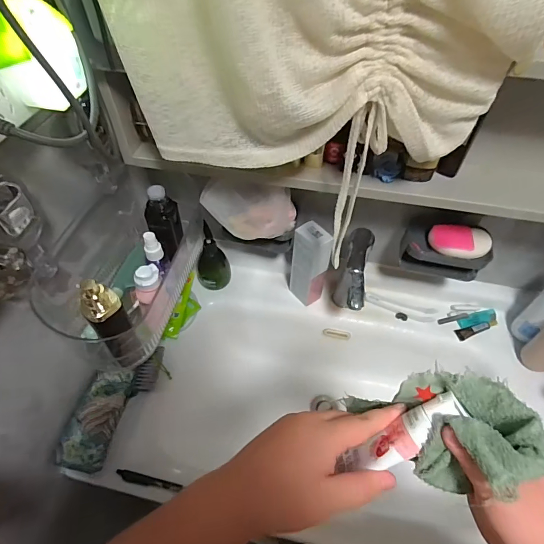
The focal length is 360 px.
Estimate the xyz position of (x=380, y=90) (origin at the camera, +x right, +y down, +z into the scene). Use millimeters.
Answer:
(101, -168, 360)

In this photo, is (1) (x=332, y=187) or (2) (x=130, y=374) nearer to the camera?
(1) (x=332, y=187)

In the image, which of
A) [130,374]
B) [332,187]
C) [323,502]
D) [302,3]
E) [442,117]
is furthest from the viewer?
[130,374]

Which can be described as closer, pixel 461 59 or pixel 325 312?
pixel 461 59

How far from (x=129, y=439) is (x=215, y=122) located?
486 mm

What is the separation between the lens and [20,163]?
41.5cm

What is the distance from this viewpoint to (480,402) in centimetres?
24.5

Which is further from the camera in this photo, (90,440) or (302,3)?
(90,440)

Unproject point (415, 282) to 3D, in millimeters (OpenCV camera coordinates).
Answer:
(294, 25, 749)

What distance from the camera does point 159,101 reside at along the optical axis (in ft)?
1.390

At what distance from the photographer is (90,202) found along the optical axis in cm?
51.4

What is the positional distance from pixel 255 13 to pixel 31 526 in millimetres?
671

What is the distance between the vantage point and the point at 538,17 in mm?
289

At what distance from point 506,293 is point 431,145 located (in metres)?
0.471

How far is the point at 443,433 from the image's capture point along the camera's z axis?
233 mm

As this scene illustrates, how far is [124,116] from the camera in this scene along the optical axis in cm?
52.2

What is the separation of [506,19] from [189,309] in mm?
603

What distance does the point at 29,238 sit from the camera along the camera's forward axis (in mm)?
398

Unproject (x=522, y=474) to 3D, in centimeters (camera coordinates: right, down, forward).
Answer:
(14.7, 11.9, 20.6)

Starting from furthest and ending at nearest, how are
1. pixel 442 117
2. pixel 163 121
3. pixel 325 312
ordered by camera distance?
pixel 325 312 → pixel 163 121 → pixel 442 117

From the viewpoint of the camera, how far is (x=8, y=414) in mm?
434

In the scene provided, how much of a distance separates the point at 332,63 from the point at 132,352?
39.7 cm

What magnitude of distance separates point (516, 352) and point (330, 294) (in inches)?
14.44
